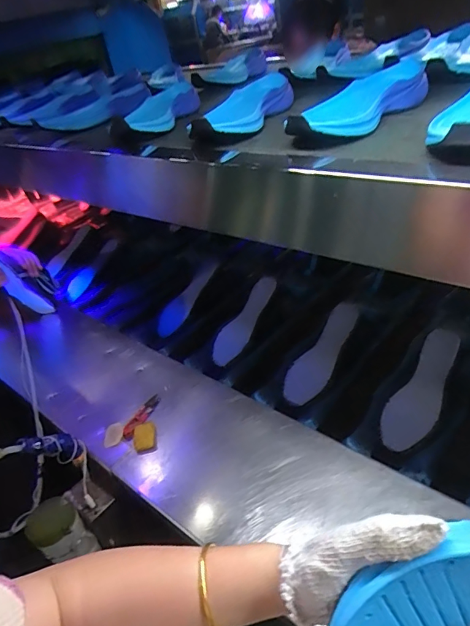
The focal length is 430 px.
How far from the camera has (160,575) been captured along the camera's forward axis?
1.091 feet

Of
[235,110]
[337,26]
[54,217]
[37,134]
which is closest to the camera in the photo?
[235,110]

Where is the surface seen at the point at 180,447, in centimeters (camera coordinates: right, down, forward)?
(-9.3, 22.7, 73.3)

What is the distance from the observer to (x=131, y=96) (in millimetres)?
984

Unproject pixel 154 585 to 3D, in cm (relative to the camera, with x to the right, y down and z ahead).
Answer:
(-6.1, 20.7, 33.0)

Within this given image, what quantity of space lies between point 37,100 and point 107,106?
334 millimetres

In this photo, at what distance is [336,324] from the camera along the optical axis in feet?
2.788

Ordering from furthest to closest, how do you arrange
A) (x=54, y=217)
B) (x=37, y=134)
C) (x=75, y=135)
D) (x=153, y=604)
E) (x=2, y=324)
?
(x=54, y=217)
(x=2, y=324)
(x=37, y=134)
(x=75, y=135)
(x=153, y=604)

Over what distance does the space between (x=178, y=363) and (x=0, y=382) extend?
0.449 metres

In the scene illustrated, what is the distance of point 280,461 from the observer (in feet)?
2.182

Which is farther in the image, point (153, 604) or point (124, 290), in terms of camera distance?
point (124, 290)

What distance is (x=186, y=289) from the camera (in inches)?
44.04

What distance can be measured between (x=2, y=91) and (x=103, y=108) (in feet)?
2.235

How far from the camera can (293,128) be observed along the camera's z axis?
1.672 feet

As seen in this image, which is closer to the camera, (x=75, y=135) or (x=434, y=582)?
(x=434, y=582)

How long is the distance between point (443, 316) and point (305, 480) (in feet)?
1.724

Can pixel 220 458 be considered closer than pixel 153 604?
No

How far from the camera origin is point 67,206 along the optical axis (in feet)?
6.455

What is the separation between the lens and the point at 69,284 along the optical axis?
1.338m

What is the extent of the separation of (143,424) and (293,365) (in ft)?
1.003

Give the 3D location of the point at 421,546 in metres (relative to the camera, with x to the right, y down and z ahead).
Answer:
(0.108, 0.136, 0.253)

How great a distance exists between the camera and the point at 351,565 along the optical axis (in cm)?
27.4

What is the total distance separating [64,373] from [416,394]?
28.24 inches
